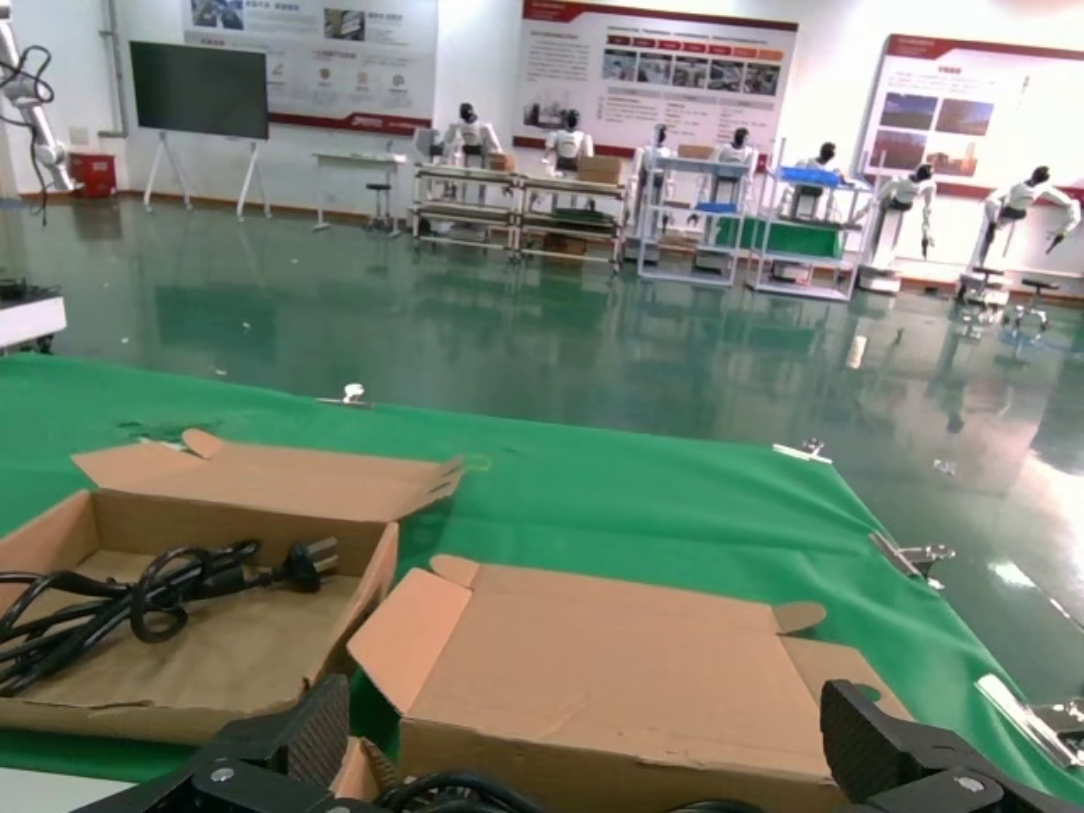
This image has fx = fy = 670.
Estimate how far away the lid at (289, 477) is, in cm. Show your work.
Physical size ~ 31.5 cm
Endpoints: (82, 454), (449, 495)
Size in pixels = sqrt((449 - 82)**2 + (495 - 454)**2) = 369 px
Depth = focal length * physical size / size in pixels = 670 * 31.5 / 369 = 57.2 cm
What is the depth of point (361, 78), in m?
6.187
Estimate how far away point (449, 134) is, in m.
6.132
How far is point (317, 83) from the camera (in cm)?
620.6
